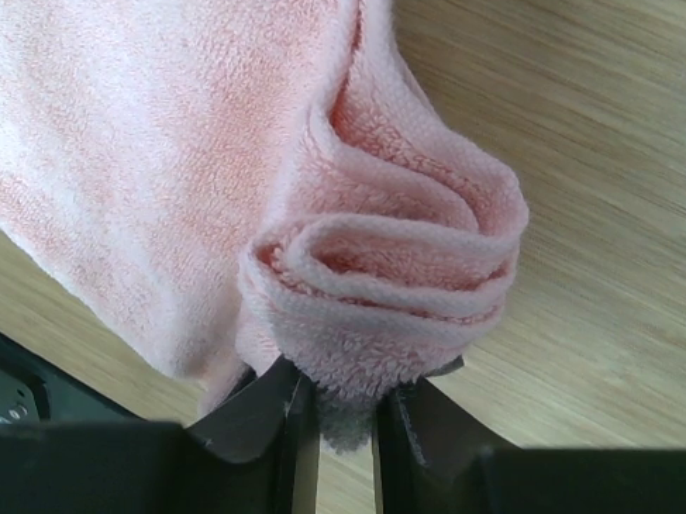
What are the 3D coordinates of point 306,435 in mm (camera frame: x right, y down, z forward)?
(-6, 27, 84)

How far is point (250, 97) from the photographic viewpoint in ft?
0.469

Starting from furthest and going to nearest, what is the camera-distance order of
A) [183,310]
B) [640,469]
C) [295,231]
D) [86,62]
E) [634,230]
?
[183,310], [86,62], [634,230], [295,231], [640,469]

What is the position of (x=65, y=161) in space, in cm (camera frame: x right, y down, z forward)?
(-9.1, -3.1, 18.3)

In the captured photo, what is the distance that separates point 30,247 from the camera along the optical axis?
8.29 inches

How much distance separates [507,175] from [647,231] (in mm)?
49

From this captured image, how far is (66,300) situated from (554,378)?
230mm

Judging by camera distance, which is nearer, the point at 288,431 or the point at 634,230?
the point at 288,431

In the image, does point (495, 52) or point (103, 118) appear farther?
point (103, 118)

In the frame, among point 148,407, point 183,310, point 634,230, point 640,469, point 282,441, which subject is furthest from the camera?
point 148,407

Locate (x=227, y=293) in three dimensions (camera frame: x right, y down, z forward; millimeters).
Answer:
(-37, 12, 179)

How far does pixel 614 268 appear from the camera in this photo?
0.142 m

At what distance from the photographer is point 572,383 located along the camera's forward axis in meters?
0.170

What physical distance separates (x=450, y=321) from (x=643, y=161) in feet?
0.205

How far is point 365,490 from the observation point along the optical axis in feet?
0.843

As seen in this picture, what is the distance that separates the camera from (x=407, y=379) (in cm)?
10.2

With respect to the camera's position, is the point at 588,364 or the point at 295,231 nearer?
the point at 295,231

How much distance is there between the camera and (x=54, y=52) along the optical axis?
0.163 metres

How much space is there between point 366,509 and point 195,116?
0.205 meters

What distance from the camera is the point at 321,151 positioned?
0.376 ft

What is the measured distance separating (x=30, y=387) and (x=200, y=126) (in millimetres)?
261

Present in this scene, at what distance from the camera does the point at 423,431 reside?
0.255 feet

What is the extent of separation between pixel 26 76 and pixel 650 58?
0.565 ft
